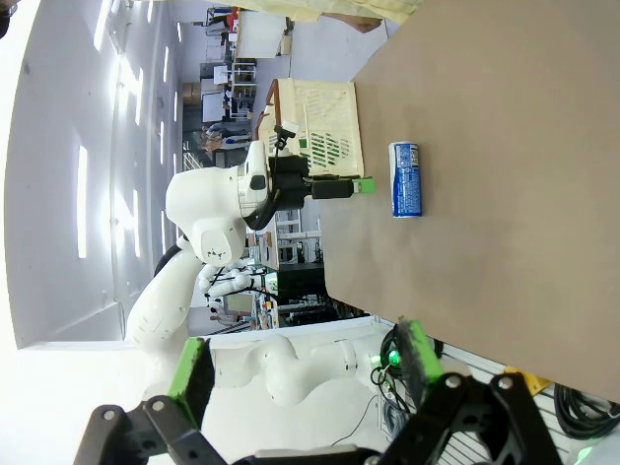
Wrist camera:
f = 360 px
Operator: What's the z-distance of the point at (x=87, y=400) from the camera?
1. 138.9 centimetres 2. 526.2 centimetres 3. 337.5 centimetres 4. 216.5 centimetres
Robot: 1
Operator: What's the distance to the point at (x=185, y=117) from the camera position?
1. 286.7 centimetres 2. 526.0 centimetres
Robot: 2
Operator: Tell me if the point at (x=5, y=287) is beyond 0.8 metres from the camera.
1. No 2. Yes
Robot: 2
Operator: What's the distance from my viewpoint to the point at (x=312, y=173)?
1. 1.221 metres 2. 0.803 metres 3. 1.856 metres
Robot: 2
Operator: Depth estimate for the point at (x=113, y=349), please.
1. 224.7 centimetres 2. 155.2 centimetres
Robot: 2
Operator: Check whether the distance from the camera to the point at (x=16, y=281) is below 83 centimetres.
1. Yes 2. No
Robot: 2
